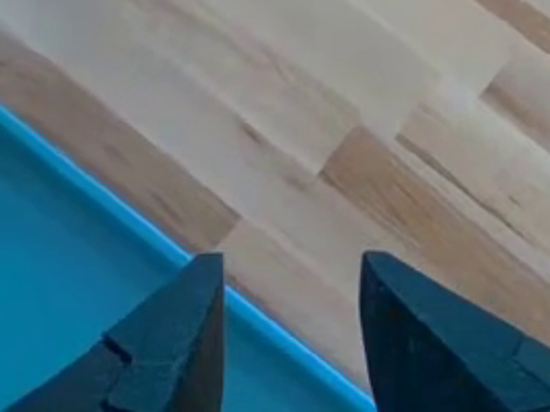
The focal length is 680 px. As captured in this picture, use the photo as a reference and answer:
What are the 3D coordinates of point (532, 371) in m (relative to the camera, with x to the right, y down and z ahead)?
(0.026, 0.017, 0.071)

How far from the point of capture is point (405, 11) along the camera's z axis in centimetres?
38.7

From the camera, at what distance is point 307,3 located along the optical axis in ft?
1.277

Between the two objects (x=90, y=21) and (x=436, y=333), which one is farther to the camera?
(x=90, y=21)

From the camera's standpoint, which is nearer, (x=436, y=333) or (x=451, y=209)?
(x=436, y=333)

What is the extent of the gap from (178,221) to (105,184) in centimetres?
4.9

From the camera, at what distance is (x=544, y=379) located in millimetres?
69

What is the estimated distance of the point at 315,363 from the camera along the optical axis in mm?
374

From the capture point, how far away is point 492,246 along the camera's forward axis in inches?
15.31

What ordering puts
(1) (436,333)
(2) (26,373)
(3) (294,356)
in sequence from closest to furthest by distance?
(1) (436,333) → (3) (294,356) → (2) (26,373)

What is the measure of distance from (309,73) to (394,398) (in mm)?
315

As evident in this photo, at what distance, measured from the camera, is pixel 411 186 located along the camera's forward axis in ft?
1.280

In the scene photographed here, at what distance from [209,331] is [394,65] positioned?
329mm

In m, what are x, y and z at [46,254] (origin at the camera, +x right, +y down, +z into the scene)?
(-0.136, 0.029, 0.398)

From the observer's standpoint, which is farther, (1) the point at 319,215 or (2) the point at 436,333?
(1) the point at 319,215

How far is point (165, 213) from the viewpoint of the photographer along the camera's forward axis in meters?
0.397

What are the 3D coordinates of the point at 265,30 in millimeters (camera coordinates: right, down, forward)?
(-6, -103, 391)

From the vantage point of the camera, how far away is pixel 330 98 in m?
0.390

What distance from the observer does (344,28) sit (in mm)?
389

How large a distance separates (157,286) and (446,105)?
196mm

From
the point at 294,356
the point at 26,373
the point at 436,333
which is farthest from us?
the point at 26,373

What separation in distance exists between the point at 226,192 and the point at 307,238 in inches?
2.12

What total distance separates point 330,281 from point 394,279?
0.299 meters
